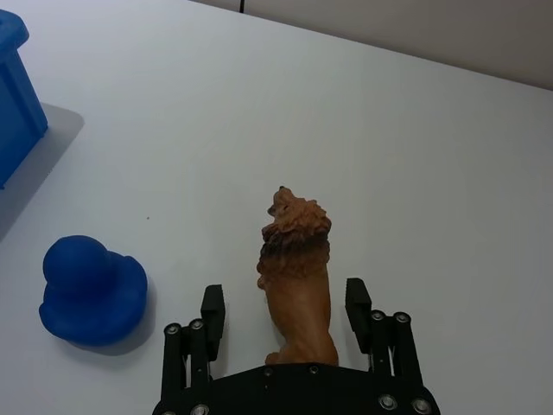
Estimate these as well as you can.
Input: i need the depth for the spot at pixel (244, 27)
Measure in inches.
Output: 14.5
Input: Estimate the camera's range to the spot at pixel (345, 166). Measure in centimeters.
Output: 27.1
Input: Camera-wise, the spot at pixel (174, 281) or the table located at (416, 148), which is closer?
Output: spot at pixel (174, 281)
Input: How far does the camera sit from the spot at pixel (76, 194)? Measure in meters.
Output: 0.213
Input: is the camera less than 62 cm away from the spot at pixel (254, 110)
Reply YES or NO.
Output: YES.
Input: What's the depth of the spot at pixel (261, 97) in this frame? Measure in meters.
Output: 0.304
